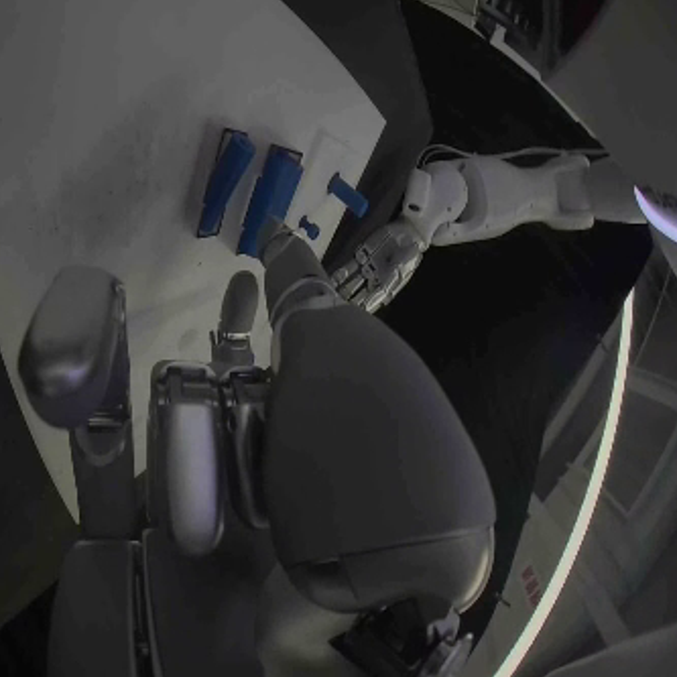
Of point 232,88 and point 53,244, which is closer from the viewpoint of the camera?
point 53,244

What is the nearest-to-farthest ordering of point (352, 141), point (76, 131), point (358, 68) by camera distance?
point (76, 131)
point (358, 68)
point (352, 141)

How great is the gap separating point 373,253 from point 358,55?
0.247 m

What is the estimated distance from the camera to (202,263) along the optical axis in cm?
17.8

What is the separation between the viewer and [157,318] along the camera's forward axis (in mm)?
161

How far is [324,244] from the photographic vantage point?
0.383 m

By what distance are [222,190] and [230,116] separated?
37 millimetres

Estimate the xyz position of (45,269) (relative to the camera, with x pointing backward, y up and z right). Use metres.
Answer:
(-0.073, 0.025, -0.127)

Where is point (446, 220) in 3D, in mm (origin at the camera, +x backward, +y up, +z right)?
(-414, 148, 176)

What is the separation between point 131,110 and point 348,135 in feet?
0.749

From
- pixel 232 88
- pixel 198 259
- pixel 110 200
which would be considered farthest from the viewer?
pixel 198 259

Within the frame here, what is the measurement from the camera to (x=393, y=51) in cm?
24.0

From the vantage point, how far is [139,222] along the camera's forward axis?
4.46 inches

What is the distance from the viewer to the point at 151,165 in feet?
0.336

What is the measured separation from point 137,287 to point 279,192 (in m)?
0.103

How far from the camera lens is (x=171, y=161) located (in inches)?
4.42

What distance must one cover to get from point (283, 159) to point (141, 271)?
0.104 meters

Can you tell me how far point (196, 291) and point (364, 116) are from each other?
23.6 centimetres

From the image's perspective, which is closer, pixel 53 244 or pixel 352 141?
pixel 53 244

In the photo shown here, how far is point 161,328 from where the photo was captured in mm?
170

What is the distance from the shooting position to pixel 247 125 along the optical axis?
5.63 inches

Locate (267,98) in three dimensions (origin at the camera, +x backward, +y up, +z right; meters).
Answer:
(-0.145, 0.123, -0.040)

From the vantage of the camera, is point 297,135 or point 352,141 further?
point 352,141
